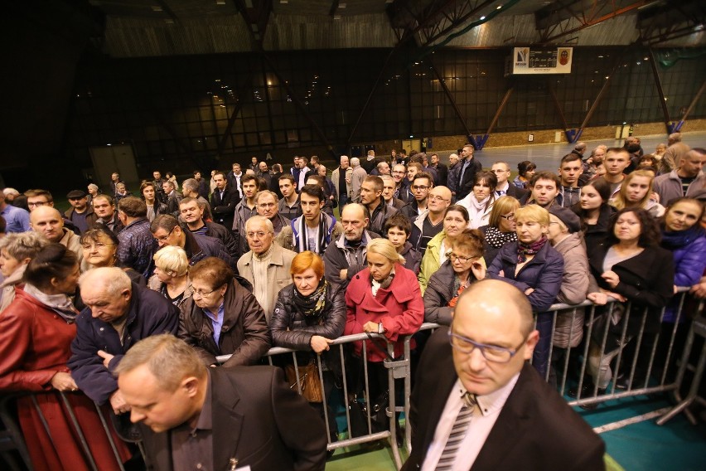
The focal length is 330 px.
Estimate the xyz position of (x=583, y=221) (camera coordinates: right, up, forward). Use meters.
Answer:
(2.35, 0.14, 3.34)

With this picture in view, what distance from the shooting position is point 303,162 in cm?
925

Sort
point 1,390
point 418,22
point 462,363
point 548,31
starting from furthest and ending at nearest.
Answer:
1. point 548,31
2. point 418,22
3. point 1,390
4. point 462,363

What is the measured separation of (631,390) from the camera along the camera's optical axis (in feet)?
9.43

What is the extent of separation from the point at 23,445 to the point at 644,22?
32.5 metres

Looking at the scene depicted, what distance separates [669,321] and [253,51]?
67.8ft

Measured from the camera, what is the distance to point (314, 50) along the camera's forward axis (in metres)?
18.8

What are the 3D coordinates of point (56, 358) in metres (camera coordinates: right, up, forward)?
(-1.97, -0.82, 2.18)

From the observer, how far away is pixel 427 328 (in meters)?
2.62

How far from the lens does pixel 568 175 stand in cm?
466

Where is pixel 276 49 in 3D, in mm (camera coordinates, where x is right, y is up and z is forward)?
(-4281, 10391, 18312)

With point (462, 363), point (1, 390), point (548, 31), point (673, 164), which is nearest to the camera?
point (462, 363)

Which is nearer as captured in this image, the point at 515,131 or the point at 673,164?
the point at 673,164

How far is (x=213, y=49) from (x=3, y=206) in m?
16.2

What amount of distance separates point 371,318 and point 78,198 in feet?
18.2

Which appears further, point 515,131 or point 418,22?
point 515,131

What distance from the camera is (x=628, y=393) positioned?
2830 mm

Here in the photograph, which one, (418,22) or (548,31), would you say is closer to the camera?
(418,22)

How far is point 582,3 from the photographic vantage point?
16.8 metres

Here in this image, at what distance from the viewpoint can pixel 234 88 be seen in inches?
746

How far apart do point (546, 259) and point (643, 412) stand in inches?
68.1

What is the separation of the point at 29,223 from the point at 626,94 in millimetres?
33322

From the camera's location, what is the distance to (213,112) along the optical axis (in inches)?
752
